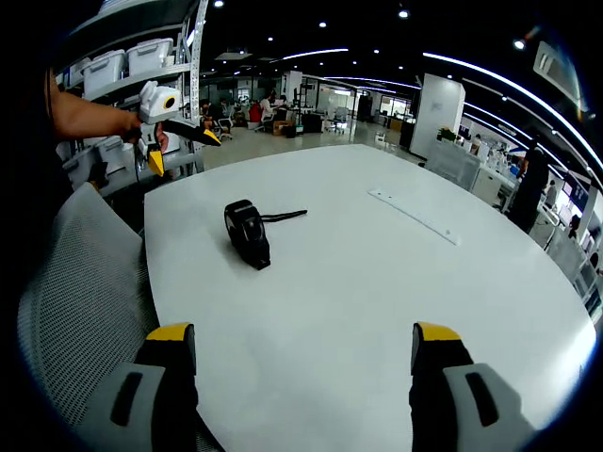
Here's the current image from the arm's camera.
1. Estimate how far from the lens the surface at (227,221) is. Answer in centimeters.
31.3 centimeters.
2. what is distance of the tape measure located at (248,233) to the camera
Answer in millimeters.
283 millimeters.
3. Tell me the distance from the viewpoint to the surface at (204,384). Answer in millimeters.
158 millimeters.
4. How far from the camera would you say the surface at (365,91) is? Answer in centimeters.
474.9 centimeters.
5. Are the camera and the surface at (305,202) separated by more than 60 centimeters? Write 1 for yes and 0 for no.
0
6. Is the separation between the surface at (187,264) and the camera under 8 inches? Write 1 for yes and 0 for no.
0
